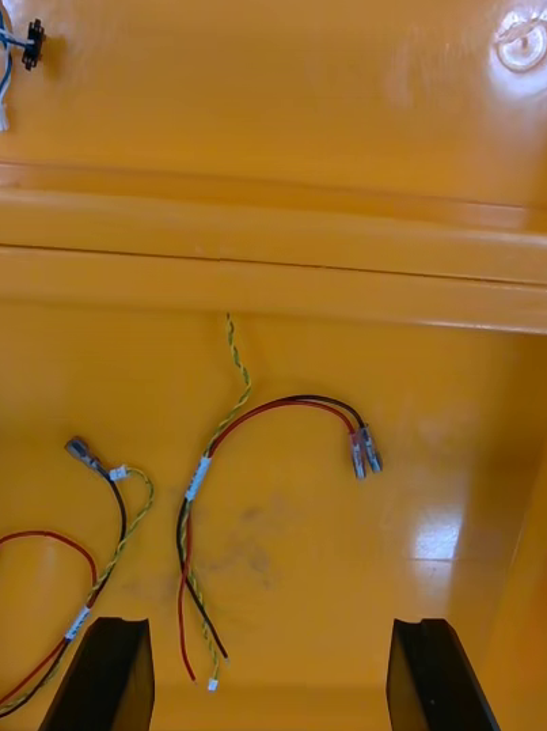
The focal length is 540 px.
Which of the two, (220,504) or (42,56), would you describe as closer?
(42,56)

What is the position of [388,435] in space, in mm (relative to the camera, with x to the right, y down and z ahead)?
(52, 32, 243)

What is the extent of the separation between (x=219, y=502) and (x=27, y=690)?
163 mm

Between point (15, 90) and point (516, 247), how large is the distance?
0.572 feet

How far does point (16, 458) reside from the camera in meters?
0.237

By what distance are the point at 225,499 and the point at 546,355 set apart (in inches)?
6.21

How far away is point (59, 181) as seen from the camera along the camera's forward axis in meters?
0.189

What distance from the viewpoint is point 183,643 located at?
11.01 inches

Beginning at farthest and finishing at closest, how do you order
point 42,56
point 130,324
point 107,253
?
point 130,324
point 42,56
point 107,253

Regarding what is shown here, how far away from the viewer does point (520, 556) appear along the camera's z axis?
0.267m

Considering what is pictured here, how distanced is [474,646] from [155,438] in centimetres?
21.3

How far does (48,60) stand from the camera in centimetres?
18.4

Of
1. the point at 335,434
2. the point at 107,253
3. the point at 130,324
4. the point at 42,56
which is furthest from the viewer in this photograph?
the point at 335,434

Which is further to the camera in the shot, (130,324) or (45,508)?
(45,508)

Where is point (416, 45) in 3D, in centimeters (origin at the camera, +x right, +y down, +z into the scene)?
(5.0, -11.3, 19.0)

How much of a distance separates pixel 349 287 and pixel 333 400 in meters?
0.090

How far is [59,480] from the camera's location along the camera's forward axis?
24.2 centimetres

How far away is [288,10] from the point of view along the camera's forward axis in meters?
0.183

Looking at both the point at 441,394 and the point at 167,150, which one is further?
the point at 441,394

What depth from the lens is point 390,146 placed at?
0.658 feet

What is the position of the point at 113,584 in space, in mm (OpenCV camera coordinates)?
(-80, 110, 265)

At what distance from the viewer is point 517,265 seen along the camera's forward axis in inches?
6.02

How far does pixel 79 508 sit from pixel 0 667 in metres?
0.115
